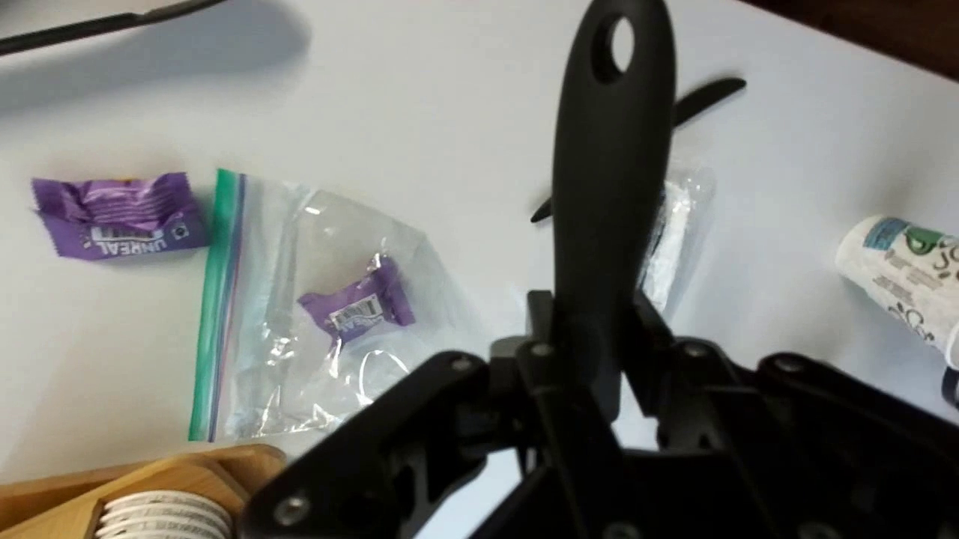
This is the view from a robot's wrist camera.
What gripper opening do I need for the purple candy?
41 mm

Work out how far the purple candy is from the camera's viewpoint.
279 mm

